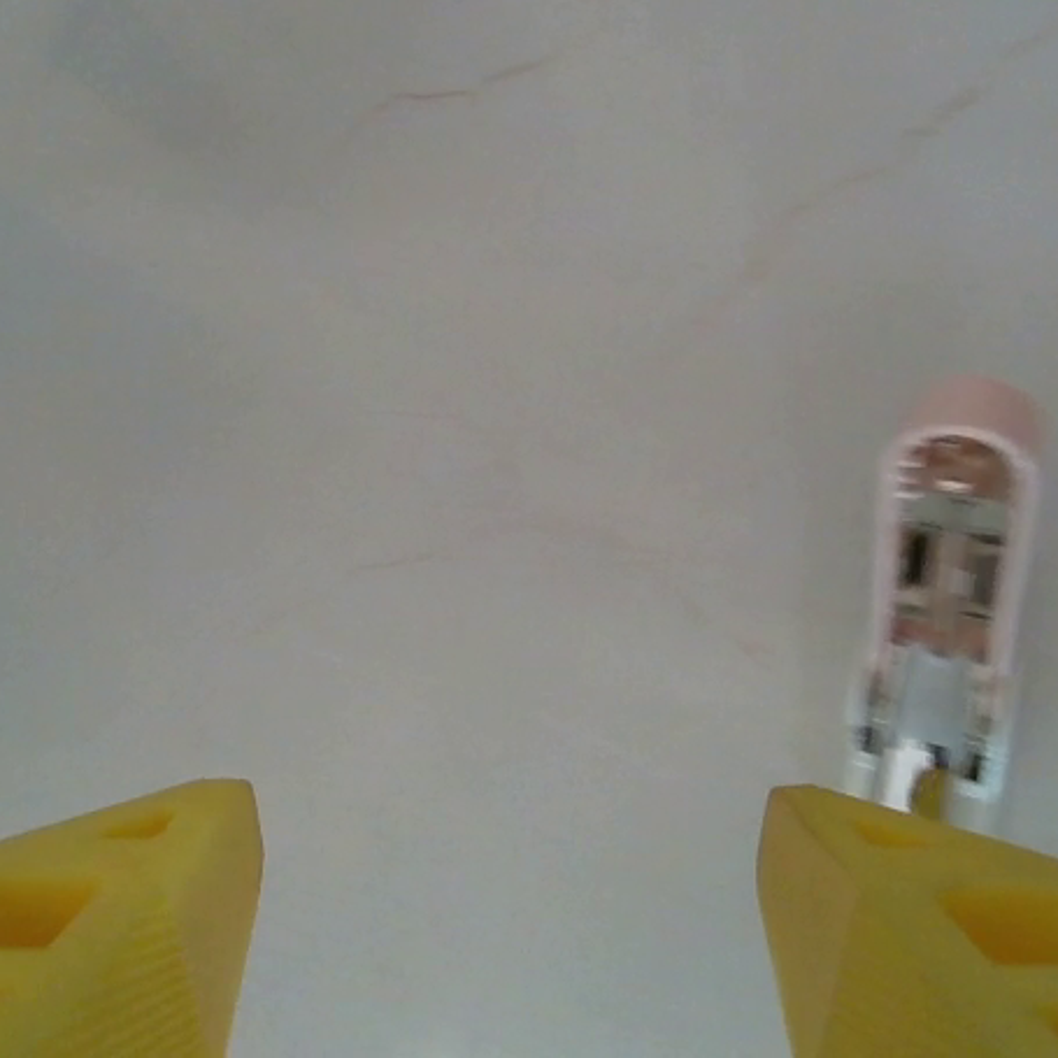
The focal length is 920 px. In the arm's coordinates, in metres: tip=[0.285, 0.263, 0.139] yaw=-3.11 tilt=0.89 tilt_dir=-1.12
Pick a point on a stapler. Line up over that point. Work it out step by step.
Stapler: at (942, 617)
Where the gripper would land: (761, 816)
Offset right in the image ≈ 0.042 m
Offset up in the image ≈ 0.036 m
Image right, in the arm's axes = (cos(yaw), sin(yaw)) = (cos(-3.11), sin(-3.11)) = (-1.000, -0.032)
Image up, in the arm's axes = (-sin(yaw), cos(yaw)) = (0.032, -1.000)
Move = offset right · image right + offset up · image up = 0.042 · (-1.000, -0.032) + 0.036 · (0.032, -1.000) = (-0.041, -0.037) m
New position = tip + move = (0.285, 0.263) + (-0.041, -0.037) = (0.244, 0.226) m
Distance to move = √((-0.041)² + (-0.037)²) = 0.055 m
Lined up before the move (within 0.02 m)? 0.055 ≥ 0.02, so no
